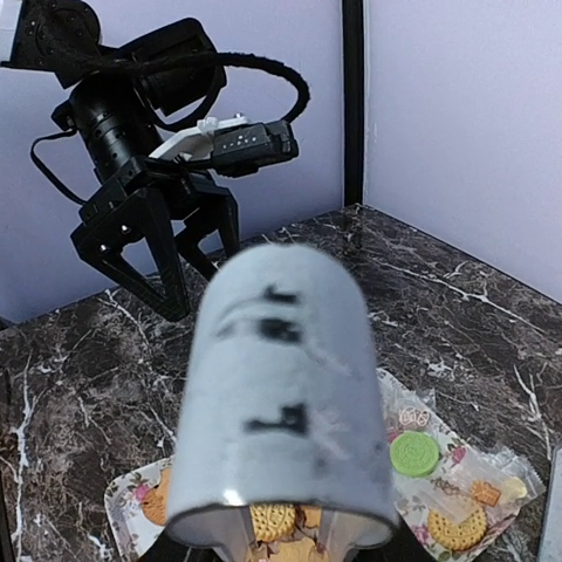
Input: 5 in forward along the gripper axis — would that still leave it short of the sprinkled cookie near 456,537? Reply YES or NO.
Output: NO.
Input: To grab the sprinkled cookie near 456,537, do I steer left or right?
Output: It's right for the sprinkled cookie near 456,537.
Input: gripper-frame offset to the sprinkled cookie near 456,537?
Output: The gripper should go 5.0 in right, 7.5 in down and 2.9 in forward.
